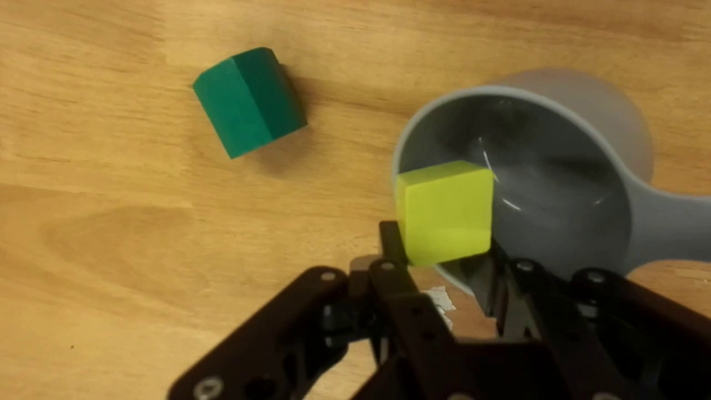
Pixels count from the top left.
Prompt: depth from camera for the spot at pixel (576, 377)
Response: roughly 7.4 centimetres

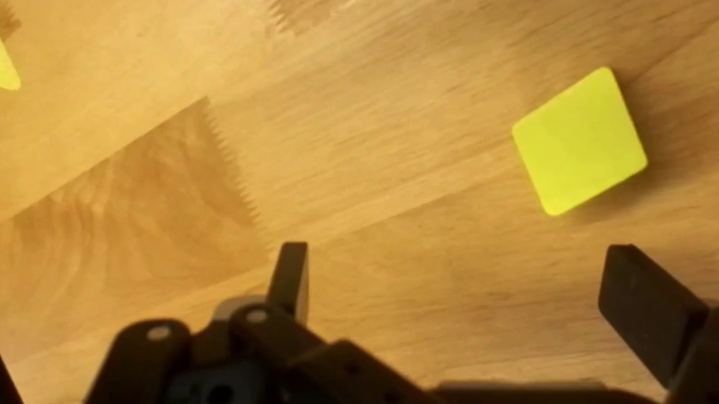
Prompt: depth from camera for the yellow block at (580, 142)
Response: roughly 14.8 centimetres

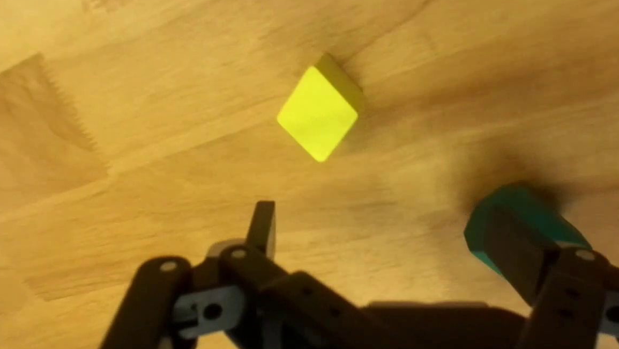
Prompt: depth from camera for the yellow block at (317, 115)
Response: roughly 16.6 centimetres

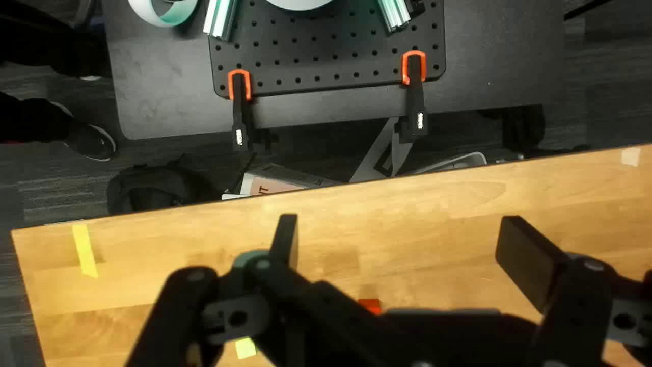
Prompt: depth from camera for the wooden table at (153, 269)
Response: roughly 59.3 centimetres

